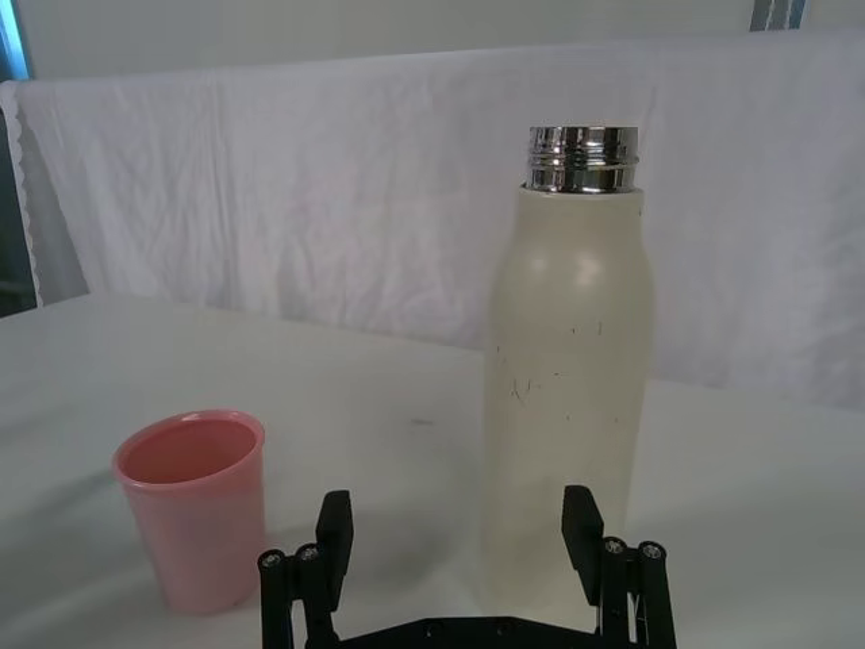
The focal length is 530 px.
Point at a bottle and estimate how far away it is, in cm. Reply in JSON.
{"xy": [572, 310], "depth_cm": 19.3}
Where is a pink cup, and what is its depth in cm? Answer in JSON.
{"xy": [193, 483], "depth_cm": 22.9}
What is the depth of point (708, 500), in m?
0.344
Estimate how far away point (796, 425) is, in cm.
43.2
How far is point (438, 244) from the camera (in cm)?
62.7
